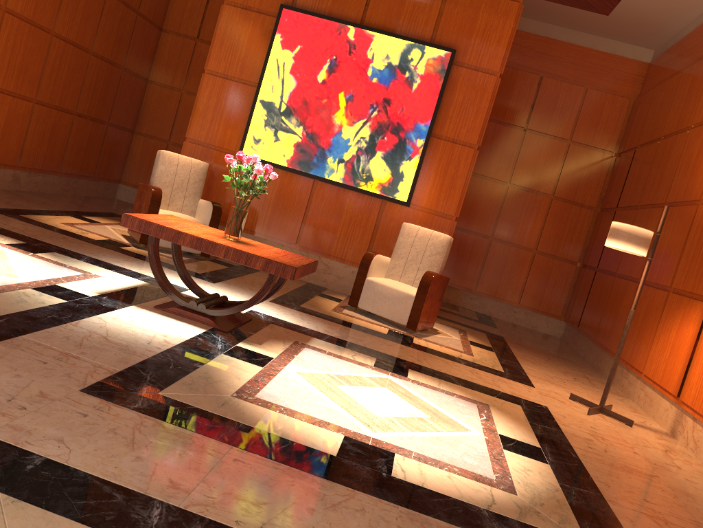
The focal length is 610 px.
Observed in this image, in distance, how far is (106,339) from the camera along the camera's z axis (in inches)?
120

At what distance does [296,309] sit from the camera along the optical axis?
5164 millimetres

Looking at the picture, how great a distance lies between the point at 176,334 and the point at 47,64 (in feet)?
16.5

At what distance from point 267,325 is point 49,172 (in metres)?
4.88

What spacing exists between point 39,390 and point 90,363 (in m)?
0.41

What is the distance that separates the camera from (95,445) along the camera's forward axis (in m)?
2.01

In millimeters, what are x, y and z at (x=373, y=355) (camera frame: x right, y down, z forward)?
(161, 830, 4380)

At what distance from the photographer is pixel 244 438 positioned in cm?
239

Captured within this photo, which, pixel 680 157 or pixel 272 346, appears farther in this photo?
pixel 680 157

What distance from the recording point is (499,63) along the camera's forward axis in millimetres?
6476

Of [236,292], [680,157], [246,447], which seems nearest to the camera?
[246,447]

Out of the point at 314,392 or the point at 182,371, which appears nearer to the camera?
the point at 182,371

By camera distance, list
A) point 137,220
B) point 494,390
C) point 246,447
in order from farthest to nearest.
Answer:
point 494,390
point 137,220
point 246,447

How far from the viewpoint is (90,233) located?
5.85 m

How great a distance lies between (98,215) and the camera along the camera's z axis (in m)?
7.15

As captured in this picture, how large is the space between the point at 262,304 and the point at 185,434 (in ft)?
8.76

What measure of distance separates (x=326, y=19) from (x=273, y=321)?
370 centimetres

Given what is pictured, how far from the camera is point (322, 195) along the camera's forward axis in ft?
22.2

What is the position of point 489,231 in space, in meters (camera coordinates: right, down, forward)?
(1.96, -0.12, 8.67)

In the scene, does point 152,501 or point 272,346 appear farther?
point 272,346

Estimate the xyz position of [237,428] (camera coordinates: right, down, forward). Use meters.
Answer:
(-0.46, 0.77, 2.47)

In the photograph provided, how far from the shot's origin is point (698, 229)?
515 cm

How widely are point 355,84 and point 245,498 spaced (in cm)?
530
